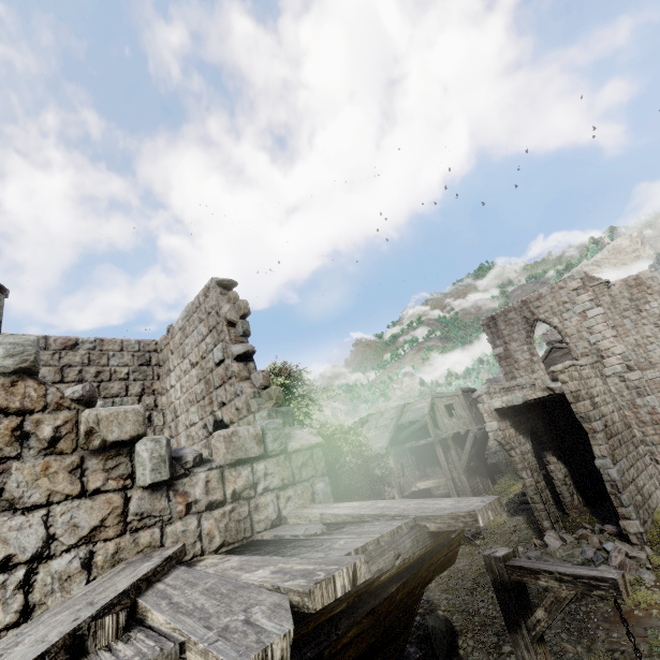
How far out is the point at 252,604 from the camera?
6.06 ft

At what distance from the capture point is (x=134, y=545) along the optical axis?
3285 mm

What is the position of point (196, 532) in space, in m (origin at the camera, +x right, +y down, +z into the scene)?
(-1.42, 2.17, 3.66)

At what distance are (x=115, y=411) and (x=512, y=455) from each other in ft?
54.3

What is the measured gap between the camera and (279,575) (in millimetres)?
2234

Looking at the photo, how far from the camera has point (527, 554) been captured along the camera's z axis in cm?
1307

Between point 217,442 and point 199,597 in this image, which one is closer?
point 199,597

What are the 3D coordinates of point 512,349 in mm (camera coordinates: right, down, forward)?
(10897, 1186, 20574)

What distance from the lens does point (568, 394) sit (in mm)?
14165

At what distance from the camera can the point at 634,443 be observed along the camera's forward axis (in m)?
15.4

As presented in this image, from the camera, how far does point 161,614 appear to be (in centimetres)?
200

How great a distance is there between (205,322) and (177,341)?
175 cm

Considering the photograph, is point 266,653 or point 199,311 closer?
point 266,653

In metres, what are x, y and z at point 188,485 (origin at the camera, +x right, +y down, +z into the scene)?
(-1.57, 1.73, 3.80)

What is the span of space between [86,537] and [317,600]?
2525mm

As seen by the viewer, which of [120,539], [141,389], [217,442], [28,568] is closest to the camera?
[28,568]

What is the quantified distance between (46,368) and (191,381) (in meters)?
3.36

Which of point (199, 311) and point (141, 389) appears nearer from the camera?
point (199, 311)

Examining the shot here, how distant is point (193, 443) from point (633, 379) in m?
19.3

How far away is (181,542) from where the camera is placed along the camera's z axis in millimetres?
3539

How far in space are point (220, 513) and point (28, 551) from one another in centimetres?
166

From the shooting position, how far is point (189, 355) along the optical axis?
824 cm

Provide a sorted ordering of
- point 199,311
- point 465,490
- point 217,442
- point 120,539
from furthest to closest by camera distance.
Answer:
point 465,490, point 199,311, point 217,442, point 120,539
